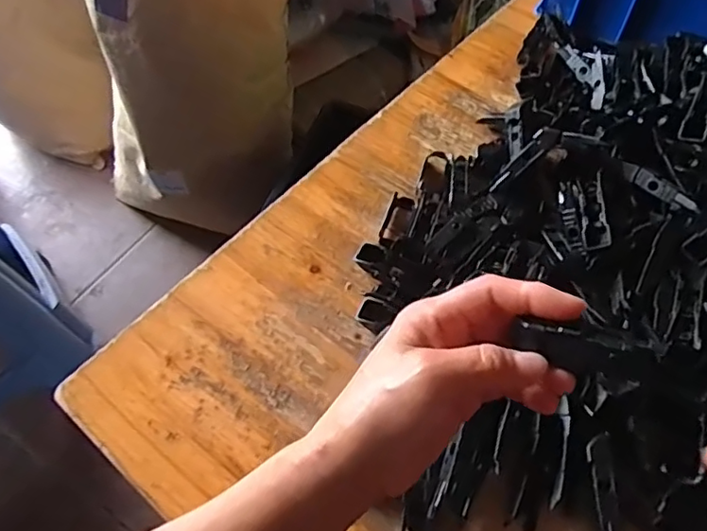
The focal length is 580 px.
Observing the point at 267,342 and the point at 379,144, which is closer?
the point at 267,342

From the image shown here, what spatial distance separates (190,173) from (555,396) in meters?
0.94

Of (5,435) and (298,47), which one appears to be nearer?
(5,435)

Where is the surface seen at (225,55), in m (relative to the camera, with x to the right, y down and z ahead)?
(-0.215, -0.357, 0.965)

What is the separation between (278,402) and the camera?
378mm

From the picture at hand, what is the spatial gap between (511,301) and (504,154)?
0.698 feet

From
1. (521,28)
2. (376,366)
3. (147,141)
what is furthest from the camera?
(147,141)

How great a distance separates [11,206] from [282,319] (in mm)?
1200

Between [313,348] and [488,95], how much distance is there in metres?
0.29

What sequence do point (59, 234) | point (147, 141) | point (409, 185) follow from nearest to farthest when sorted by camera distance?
1. point (409, 185)
2. point (147, 141)
3. point (59, 234)

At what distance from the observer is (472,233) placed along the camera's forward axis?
0.42m

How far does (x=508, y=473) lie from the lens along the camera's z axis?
342 mm

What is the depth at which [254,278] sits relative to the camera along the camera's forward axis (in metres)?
0.42

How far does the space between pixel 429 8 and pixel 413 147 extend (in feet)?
3.34

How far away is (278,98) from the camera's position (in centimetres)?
111.1

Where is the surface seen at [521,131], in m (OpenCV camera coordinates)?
(0.134, -0.107, 0.443)

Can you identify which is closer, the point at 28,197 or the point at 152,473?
the point at 152,473

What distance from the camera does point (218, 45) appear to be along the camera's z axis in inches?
37.36

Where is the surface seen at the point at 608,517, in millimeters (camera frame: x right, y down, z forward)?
(144, 141, 328)

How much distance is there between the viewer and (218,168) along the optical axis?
3.599 feet

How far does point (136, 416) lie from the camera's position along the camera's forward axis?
37.1cm

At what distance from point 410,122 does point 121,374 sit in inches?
11.89

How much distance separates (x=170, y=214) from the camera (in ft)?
3.98
